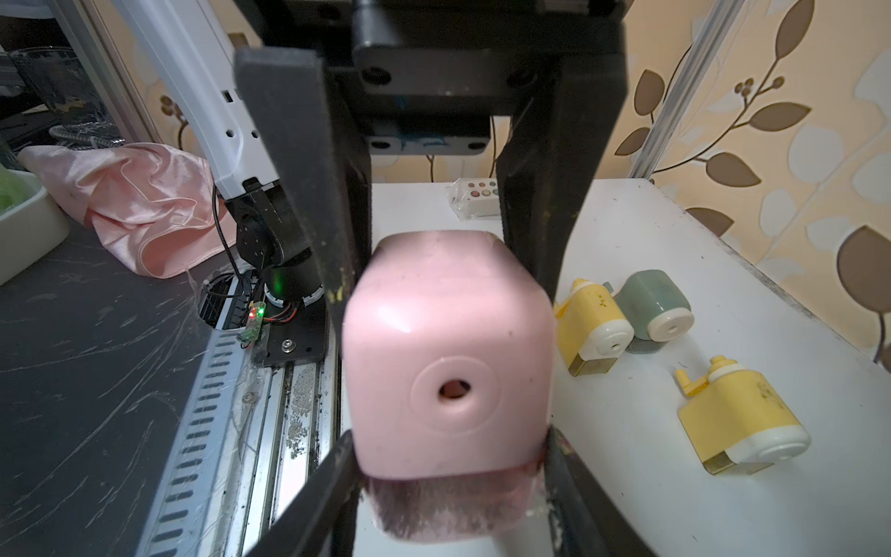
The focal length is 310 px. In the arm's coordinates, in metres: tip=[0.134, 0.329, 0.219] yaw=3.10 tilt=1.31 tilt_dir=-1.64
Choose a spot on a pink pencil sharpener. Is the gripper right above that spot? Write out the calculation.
Pink pencil sharpener: at (448, 347)
Where the gripper would land: (455, 451)
Error right in the image ≈ -0.006 m
Error up in the image ≈ 0.005 m
Image right, in the arm's axes = (cos(yaw), sin(yaw)) = (cos(3.10), sin(3.10)) = (-0.999, 0.042)
Image up, in the arm's axes = (-sin(yaw), cos(yaw)) = (-0.042, -0.999)
Move = error right × image right + error up × image up = -0.006 × (-0.999, 0.042) + 0.005 × (-0.042, -0.999) = (0.006, -0.005) m
Target = tip + move = (0.134, 0.329) + (0.006, -0.005) = (0.140, 0.324) m
Length of the move = √(0.006² + (-0.005)²) = 0.008 m
Lined up (within 0.02 m)? 0.008 < 0.02, so yes
